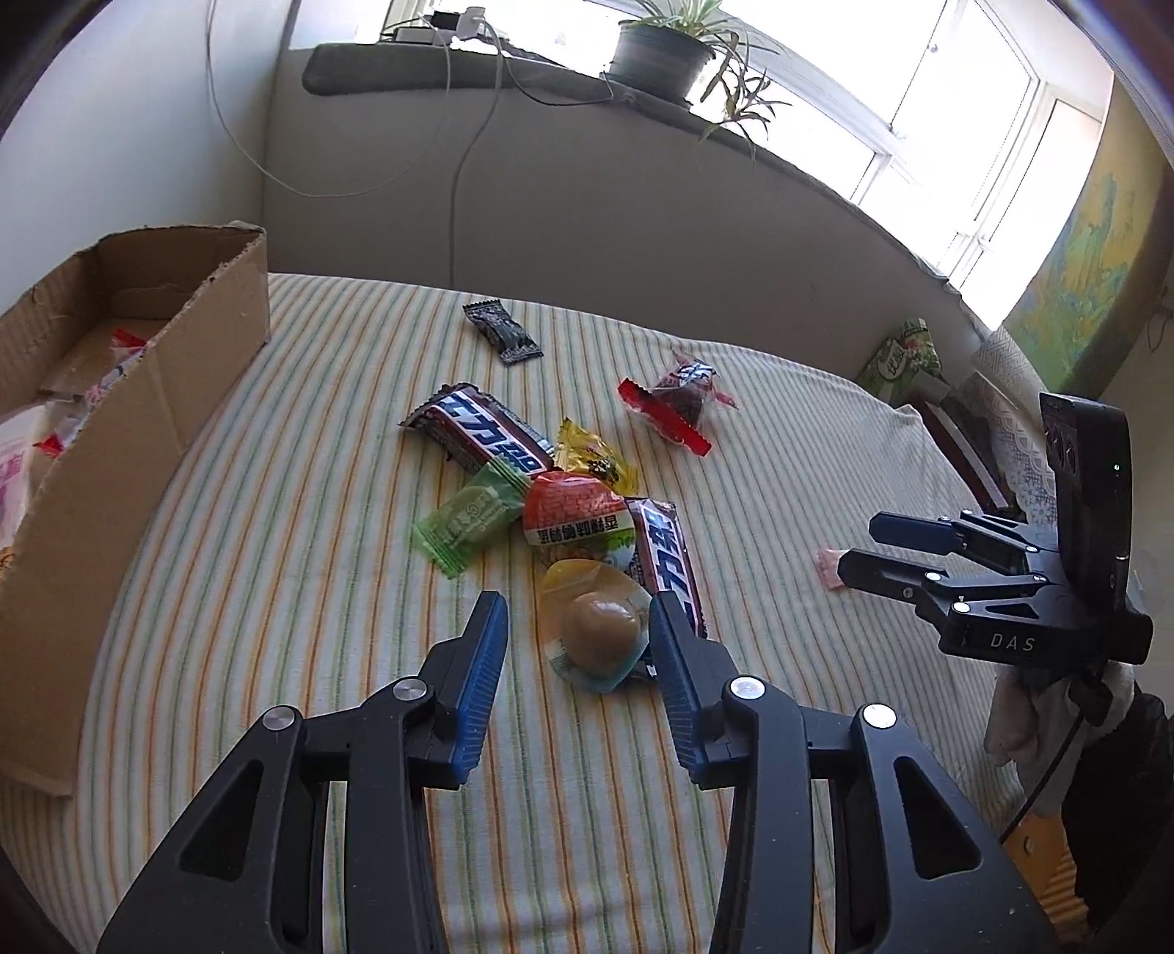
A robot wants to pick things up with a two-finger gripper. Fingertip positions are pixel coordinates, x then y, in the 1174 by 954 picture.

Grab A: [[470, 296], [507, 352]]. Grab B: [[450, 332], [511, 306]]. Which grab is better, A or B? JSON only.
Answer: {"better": "B", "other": "slips"}

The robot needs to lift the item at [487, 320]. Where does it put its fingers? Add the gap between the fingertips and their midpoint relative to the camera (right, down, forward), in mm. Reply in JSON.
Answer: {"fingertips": [[446, 335], [533, 321]], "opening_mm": 63, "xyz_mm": [-52, -97, 257]}

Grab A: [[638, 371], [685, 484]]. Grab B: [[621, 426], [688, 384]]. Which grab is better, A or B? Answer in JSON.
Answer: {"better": "B", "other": "slips"}

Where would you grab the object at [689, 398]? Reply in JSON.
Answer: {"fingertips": [[587, 382], [729, 459]]}

